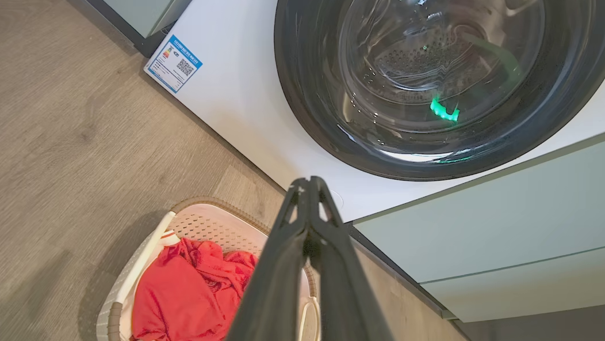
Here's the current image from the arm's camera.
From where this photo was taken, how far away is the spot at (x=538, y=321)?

1090 millimetres.

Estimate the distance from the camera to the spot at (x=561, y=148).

500 millimetres.

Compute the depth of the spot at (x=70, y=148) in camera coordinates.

451 millimetres.

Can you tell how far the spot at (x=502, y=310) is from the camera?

1068 millimetres.

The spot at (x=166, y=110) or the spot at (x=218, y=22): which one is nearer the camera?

The spot at (x=218, y=22).

